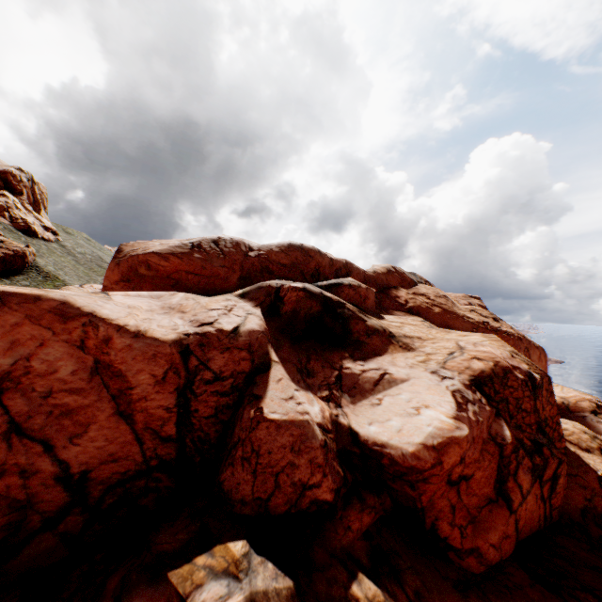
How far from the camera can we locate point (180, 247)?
24.4 meters

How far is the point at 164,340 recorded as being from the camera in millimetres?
14555

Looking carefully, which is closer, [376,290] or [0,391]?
[0,391]

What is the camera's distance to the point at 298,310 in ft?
67.9

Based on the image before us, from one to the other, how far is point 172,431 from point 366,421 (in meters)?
9.21

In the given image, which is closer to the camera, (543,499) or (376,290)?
(543,499)

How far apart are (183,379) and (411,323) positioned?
18990mm

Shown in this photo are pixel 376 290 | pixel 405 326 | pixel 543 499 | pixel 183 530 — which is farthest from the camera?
pixel 376 290

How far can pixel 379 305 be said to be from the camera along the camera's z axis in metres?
29.5

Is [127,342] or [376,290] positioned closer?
[127,342]

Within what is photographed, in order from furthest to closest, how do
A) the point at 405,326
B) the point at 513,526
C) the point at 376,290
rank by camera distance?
the point at 376,290 > the point at 405,326 > the point at 513,526

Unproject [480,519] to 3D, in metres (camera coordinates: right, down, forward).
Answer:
(7.79, 9.51, 13.09)

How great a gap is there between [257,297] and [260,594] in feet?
50.8

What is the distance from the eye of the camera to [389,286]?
32500mm

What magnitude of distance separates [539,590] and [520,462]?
15.0 ft

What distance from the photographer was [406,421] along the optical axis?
44.8ft

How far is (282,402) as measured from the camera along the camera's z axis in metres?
13.9

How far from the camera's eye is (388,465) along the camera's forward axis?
12500mm

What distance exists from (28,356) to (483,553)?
812 inches

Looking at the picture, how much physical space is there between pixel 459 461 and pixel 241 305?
14.7 meters

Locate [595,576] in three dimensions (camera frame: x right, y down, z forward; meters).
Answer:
(12.25, 11.43, 12.50)

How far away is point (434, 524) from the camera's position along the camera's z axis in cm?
1246

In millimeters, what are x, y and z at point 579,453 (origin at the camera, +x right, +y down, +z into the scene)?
(18980, 10402, 20484)
